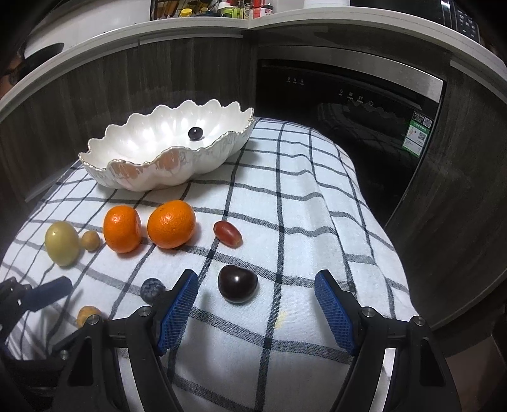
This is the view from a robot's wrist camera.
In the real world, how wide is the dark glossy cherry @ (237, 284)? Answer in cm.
About 2.8cm
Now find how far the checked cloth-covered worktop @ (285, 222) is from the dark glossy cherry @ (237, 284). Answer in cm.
About 9.0cm
